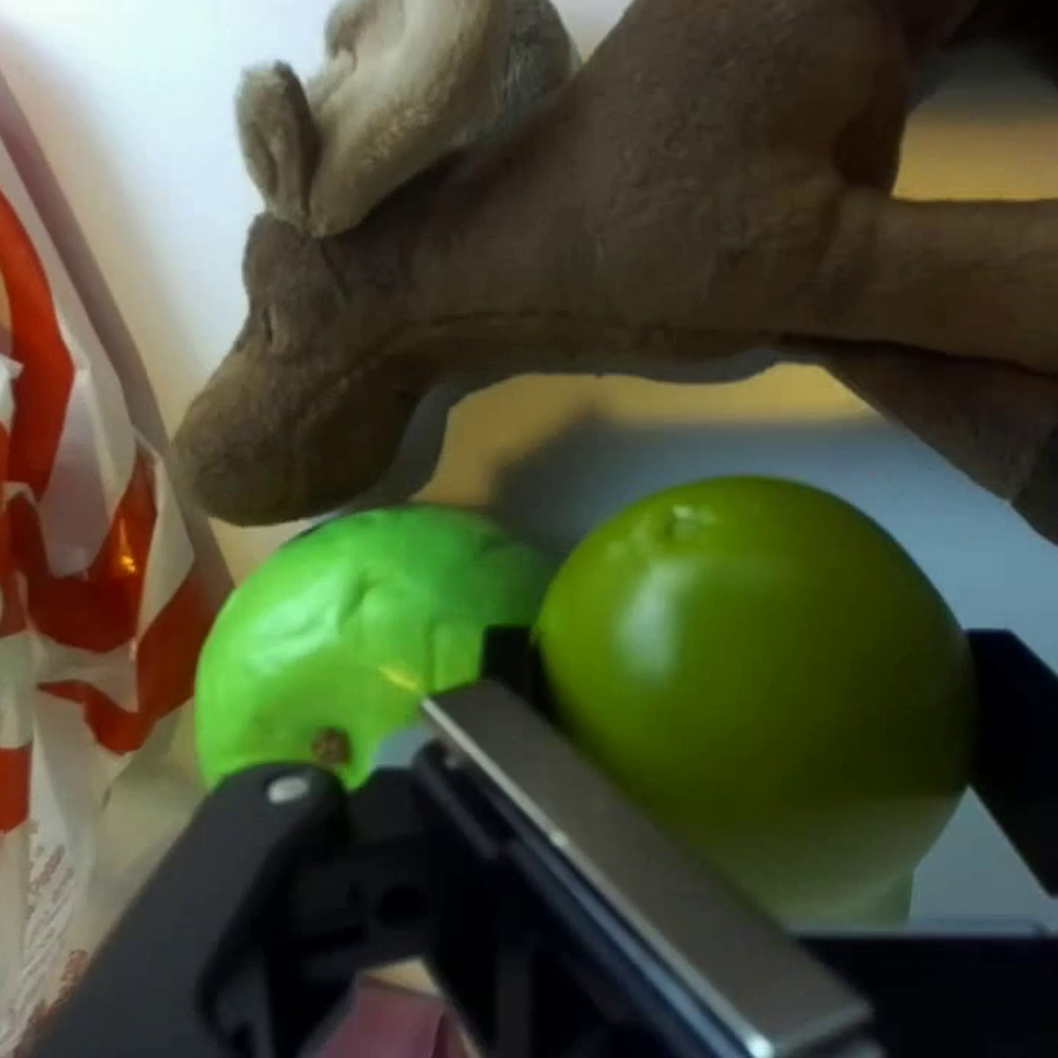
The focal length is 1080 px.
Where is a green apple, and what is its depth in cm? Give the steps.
Location: (745, 634)
Opposite edges: (591, 534), (949, 817)
Size in the image = sqrt((949 - 591)^2 + (817 - 534)^2) = 456 px
Physical size ≈ 6.1 cm
Distance = focal length * physical size / size in the image = 1080 * 6.1 / 456 = 14.4 cm
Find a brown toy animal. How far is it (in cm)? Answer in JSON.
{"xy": [673, 225], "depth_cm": 16.8}
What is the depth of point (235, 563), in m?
0.252
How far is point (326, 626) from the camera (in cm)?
17.7
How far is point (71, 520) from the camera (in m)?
0.228
